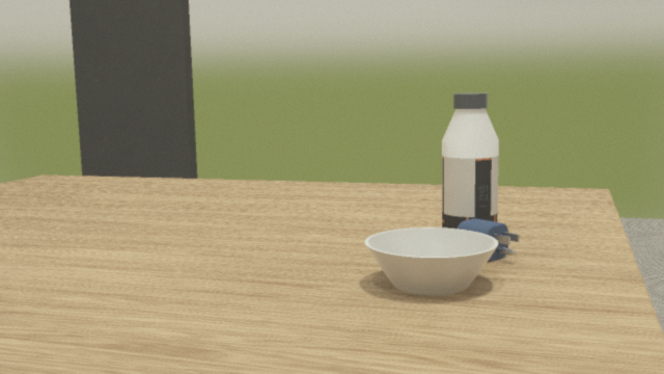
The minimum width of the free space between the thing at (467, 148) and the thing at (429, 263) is 6.5 cm.
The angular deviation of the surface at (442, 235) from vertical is 30 deg.
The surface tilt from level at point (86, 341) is 0 deg.
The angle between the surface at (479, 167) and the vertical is 0 deg.
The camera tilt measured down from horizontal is 9 deg.
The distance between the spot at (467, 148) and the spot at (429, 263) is 17.0 cm.
